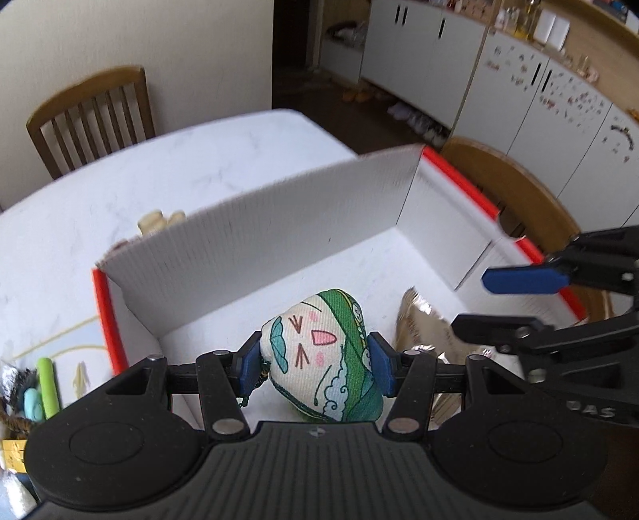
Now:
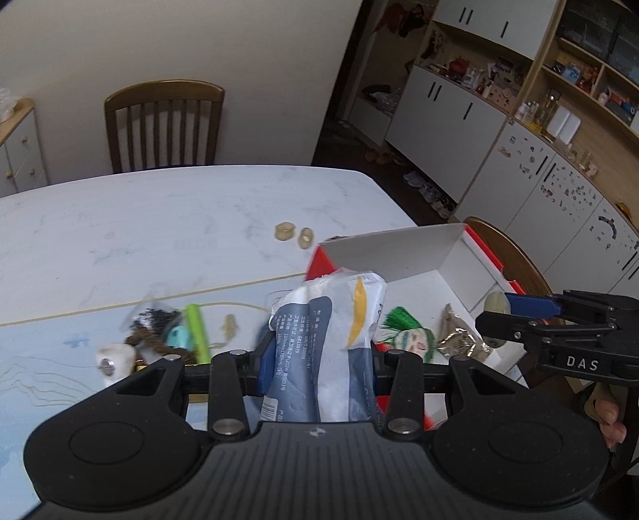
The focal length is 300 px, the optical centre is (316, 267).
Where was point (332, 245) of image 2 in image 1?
[119, 259]
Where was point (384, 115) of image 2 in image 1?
[354, 51]
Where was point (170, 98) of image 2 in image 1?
[92, 95]
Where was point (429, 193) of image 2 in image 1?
[418, 124]
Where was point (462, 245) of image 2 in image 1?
[423, 182]
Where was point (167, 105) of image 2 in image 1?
[91, 104]
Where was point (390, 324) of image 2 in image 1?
hidden
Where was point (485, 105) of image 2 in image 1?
[460, 19]
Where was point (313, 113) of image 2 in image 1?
[257, 62]
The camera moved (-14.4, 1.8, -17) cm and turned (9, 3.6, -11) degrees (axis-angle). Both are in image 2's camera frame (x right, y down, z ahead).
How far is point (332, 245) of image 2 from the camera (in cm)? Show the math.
Match in image 1: (119, 259)
Lens distortion: too large to triangulate
Depth ~ 31.6 cm
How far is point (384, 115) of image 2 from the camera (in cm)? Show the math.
Match in image 1: (354, 51)
Lens distortion: too large to triangulate
Depth ~ 247.6 cm
